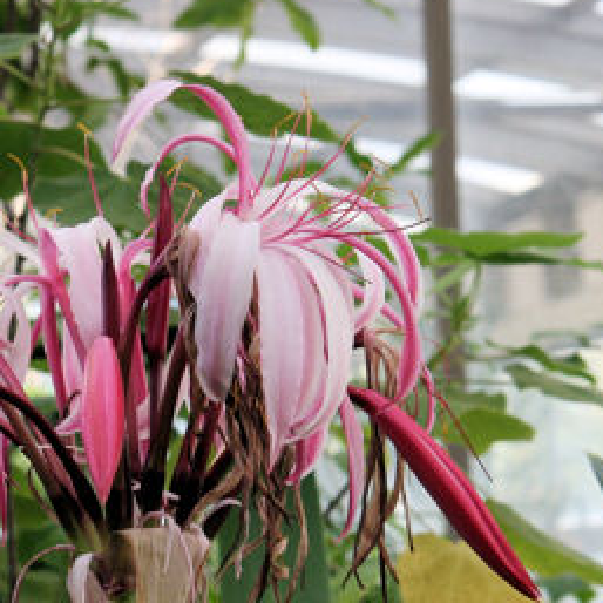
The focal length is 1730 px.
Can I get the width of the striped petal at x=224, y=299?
21 mm
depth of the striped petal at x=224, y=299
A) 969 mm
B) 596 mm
B)
